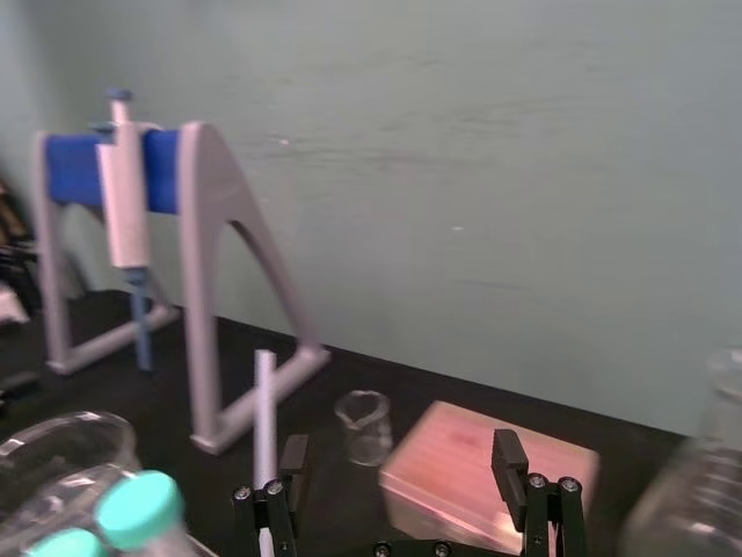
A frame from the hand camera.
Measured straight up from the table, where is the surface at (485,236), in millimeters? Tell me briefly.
Its height is 51 mm.
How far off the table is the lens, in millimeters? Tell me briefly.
The camera is at 295 mm.
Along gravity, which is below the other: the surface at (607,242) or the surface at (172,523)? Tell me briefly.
The surface at (607,242) is lower.
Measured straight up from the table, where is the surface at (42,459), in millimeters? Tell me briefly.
It's 100 mm up.
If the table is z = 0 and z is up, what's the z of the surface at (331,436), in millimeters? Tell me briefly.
Its height is 0 mm.
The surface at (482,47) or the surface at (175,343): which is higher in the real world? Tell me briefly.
It's the surface at (482,47).
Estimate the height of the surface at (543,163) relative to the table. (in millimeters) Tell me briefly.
Its height is 157 mm.
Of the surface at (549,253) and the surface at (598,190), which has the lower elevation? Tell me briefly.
It's the surface at (549,253).
